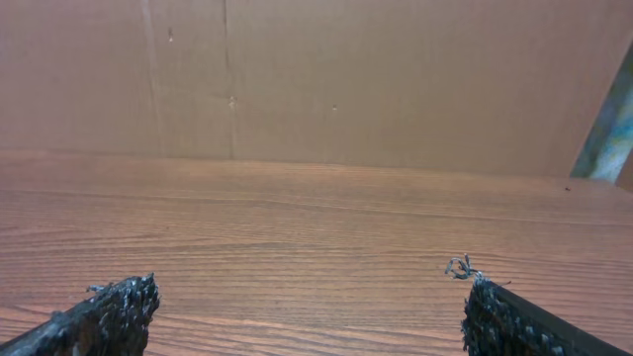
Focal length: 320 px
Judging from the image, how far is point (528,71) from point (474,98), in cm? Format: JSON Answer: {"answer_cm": 9.6}
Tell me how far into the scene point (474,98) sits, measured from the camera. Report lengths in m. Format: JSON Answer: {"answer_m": 0.572}
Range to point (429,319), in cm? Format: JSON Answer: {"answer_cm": 30.6}
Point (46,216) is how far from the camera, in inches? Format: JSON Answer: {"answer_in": 17.3}
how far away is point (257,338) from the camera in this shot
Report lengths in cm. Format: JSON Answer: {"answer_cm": 28.1}
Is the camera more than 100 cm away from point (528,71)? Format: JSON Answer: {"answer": false}
